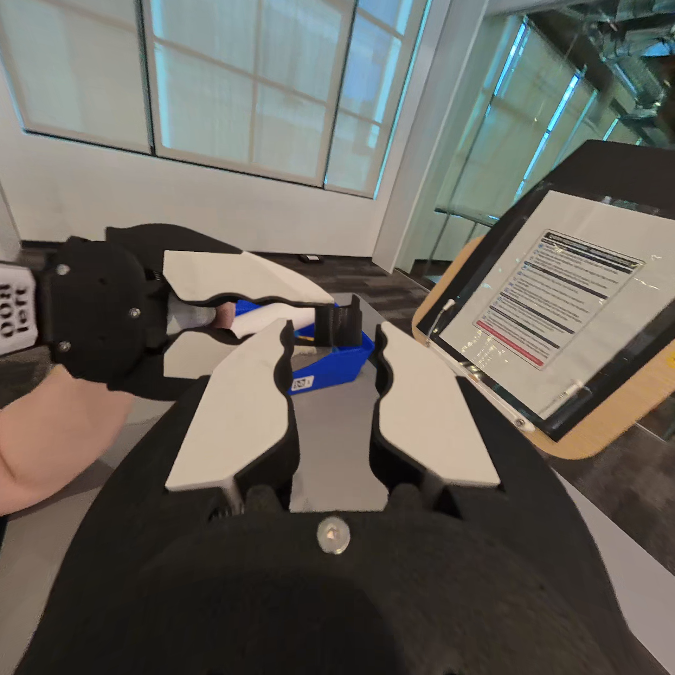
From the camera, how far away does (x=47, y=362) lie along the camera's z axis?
1.316 meters

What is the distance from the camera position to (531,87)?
145.70 inches

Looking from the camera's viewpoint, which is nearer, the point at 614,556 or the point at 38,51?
the point at 614,556

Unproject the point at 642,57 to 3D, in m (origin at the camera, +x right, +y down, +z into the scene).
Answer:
(3.487, -3.201, 3.241)

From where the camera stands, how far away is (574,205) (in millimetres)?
410

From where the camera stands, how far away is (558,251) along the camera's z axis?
0.418m

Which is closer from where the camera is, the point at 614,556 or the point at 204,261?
the point at 204,261

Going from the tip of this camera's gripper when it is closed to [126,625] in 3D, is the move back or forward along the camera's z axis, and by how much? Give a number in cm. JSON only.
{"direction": "back", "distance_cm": 10.5}

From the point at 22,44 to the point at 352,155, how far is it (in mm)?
2438

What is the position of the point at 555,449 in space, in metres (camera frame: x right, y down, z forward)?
(0.298, 0.153, 0.387)

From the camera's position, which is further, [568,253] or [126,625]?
[568,253]

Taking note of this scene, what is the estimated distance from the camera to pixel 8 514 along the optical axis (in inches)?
11.91

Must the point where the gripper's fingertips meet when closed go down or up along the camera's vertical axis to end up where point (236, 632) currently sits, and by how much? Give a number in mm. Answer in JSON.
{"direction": "down", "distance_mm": 48}

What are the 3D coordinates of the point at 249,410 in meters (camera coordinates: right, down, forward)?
(-0.025, 0.021, 0.080)

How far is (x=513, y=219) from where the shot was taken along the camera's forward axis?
469 mm

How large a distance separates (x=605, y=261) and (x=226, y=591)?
52.2 centimetres

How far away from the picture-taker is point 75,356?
0.151 metres

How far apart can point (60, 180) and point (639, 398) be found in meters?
3.093

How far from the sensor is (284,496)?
0.379 meters

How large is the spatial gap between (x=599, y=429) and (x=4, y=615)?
64.7 cm

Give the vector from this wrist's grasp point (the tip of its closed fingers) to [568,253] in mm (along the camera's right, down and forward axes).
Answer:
(335, -115, 264)

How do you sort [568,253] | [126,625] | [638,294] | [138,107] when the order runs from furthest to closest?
[138,107] → [568,253] → [638,294] → [126,625]

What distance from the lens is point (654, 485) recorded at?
62.18 inches

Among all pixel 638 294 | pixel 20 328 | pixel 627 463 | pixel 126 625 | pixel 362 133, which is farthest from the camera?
pixel 362 133

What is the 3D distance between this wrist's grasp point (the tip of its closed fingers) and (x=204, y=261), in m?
0.076

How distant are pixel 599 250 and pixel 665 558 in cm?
172.9
